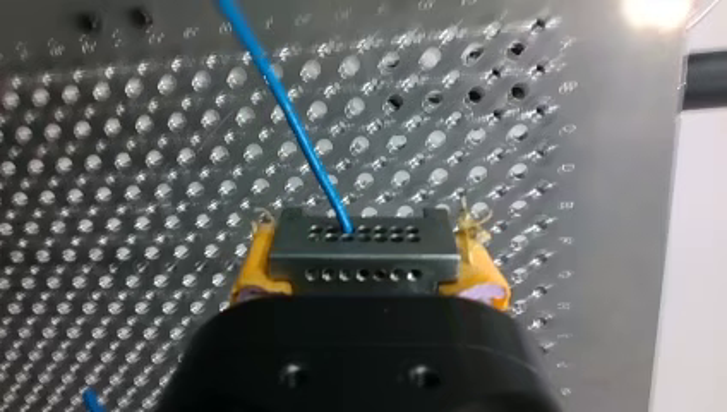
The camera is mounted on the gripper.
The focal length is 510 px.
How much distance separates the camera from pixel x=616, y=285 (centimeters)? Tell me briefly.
30.2 cm, roughly.

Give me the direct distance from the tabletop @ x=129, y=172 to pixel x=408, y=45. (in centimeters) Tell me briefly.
Straight line: 17.6 cm.

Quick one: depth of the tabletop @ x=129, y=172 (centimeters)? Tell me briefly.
Roughly 30.2 cm from the viewpoint.

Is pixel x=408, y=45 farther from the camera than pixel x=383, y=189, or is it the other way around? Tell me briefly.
Pixel x=383, y=189 is deeper.

